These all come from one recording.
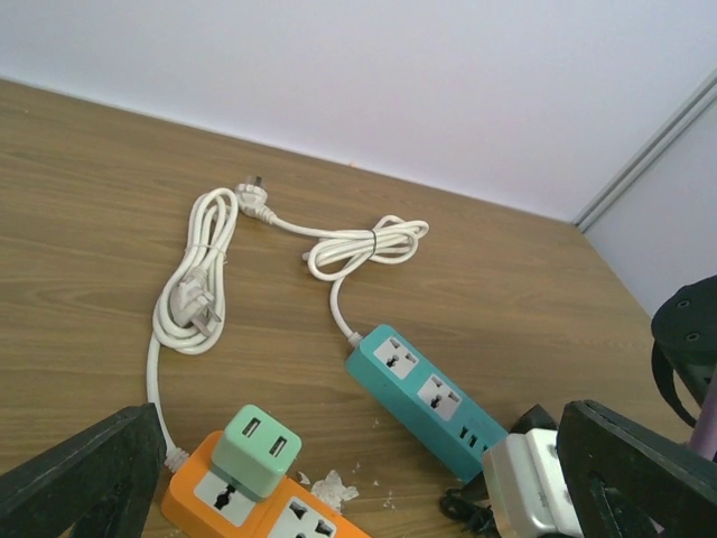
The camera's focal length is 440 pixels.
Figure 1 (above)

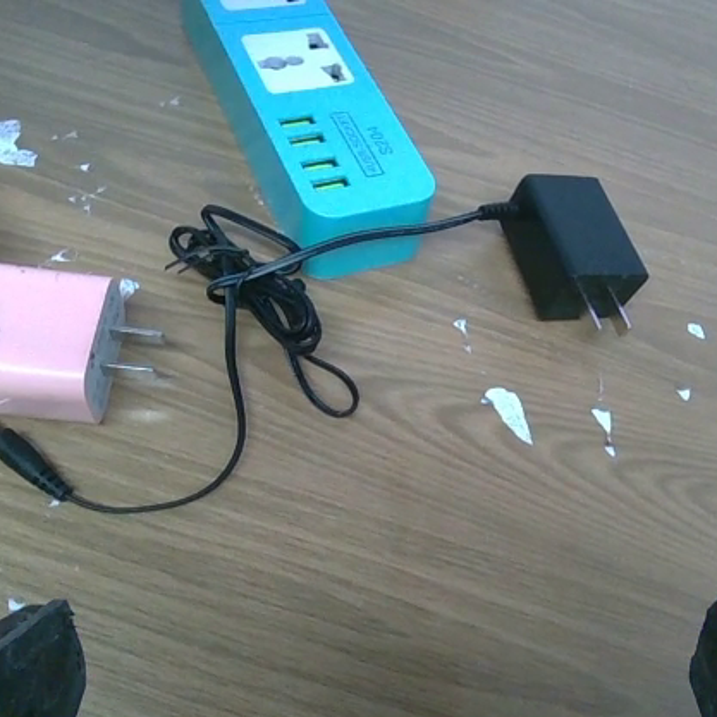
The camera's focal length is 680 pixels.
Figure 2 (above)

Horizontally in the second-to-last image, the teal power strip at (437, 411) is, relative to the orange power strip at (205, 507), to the right.
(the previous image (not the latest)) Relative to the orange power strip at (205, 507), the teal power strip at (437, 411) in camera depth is farther.
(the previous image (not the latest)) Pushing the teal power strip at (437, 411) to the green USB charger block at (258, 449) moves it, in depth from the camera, closer
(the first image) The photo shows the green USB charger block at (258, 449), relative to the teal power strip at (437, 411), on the left.
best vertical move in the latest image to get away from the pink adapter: down
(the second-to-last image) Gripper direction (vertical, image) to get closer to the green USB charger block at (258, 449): down.
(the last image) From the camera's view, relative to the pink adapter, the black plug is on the right.
